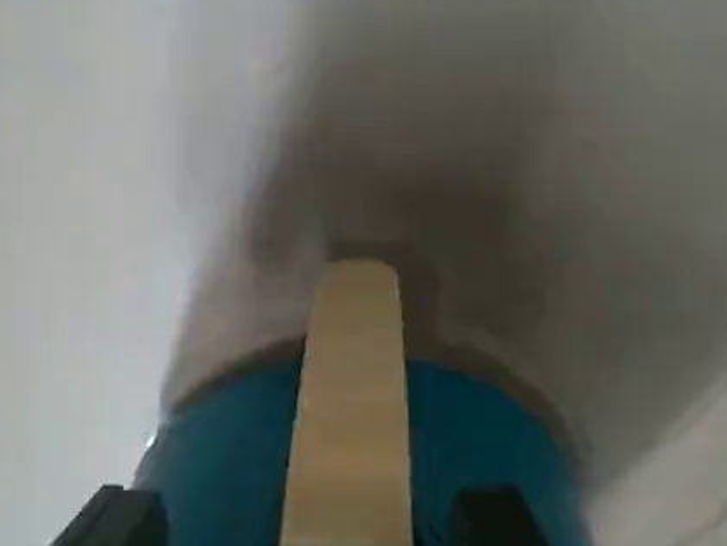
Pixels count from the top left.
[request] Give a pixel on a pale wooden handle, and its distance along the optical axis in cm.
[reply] (346, 412), 20.0cm
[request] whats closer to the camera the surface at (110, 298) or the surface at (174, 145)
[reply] The surface at (174, 145).
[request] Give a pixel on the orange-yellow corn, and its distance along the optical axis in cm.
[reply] I can't spot any orange-yellow corn.
